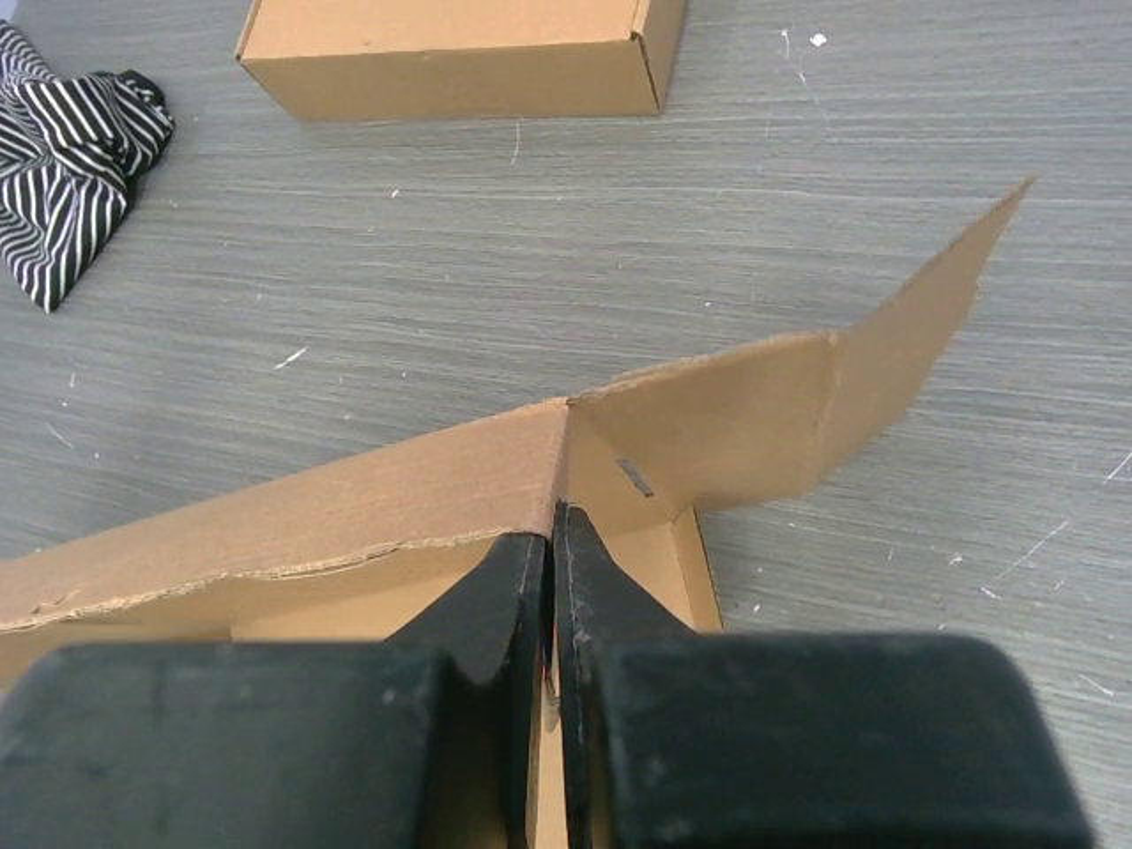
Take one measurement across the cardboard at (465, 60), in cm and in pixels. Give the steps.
True span ≈ 26.6 cm
Edge pixels: (237, 60), (673, 60)
Apparent span = 673 − 237 = 436 px
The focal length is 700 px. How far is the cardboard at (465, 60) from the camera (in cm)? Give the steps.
Distance from the camera = focal length × true span ÷ apparent span = 700 × 26.6 ÷ 436 = 42.7 cm
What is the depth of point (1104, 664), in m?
0.272
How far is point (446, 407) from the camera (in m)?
0.390
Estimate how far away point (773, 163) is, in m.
0.366
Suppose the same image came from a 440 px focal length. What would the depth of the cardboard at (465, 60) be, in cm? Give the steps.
Distance from the camera = focal length × true span ÷ apparent span = 440 × 26.6 ÷ 436 = 26.8 cm
